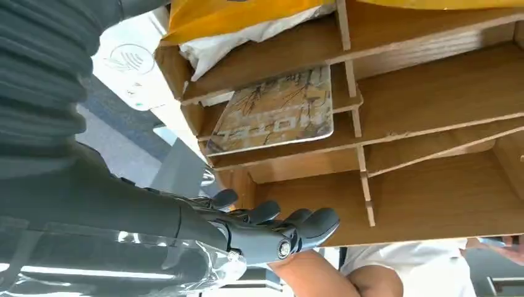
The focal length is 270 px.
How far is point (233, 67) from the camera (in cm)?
15.9
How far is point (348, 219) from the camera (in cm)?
20.9
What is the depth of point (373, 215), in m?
0.205
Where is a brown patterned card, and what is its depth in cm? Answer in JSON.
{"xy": [277, 114], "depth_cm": 11.8}
